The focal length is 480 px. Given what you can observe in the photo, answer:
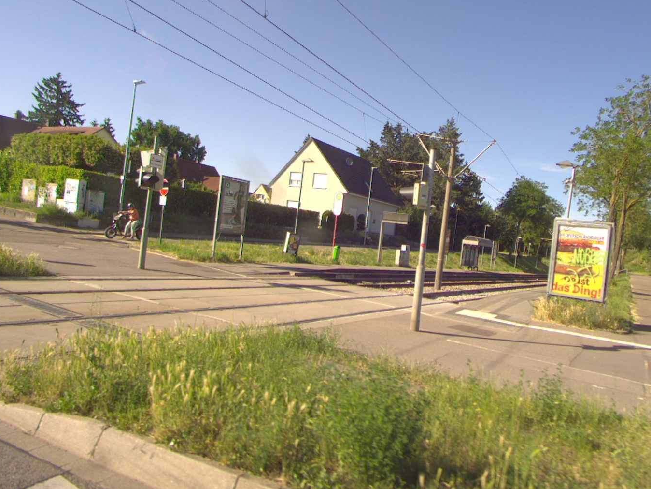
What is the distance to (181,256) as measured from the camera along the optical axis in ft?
55.9

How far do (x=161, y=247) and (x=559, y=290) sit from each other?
44.7 feet

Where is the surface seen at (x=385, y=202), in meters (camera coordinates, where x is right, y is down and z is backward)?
(6.74, -4.54, -53.00)

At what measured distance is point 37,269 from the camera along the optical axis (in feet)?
33.9

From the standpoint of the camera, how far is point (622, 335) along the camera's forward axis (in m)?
10.9

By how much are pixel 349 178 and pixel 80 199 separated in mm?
29351

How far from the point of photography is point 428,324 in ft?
32.8

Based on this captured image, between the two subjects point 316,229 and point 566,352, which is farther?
point 316,229

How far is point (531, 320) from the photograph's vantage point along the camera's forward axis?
12.1 metres

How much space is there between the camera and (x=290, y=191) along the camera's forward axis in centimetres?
5042

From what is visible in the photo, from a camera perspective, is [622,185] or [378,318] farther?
[622,185]

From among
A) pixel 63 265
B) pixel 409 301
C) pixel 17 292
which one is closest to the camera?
pixel 17 292

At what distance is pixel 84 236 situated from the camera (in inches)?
855

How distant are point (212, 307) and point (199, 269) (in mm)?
6883

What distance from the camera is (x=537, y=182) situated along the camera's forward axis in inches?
2647

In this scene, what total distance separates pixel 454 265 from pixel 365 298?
31818 mm

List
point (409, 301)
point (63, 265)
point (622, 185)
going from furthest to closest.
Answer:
point (622, 185)
point (409, 301)
point (63, 265)

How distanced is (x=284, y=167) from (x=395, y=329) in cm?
4322

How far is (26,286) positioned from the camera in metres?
8.93

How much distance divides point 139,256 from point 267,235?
17.4 metres

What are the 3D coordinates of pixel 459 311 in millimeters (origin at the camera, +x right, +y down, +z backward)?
(3636, 1740, -12574)

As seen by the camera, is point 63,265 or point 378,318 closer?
point 378,318

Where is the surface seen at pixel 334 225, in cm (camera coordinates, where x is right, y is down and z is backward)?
(91, -164, -4312)
